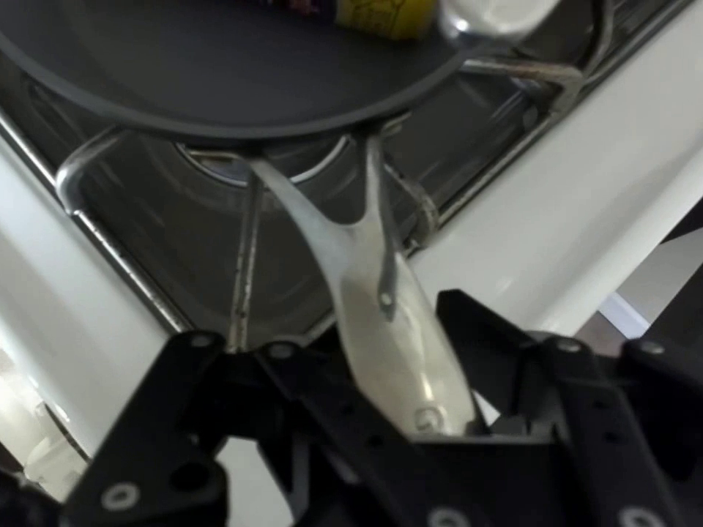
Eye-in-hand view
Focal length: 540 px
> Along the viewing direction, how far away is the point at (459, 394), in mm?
125 mm.
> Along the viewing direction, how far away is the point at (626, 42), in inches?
11.8 in.
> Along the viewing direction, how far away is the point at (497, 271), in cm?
25.1 cm.
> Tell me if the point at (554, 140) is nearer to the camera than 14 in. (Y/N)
Y.
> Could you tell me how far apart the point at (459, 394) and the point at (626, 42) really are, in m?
0.259 m.
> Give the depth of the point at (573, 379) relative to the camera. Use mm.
103 mm.
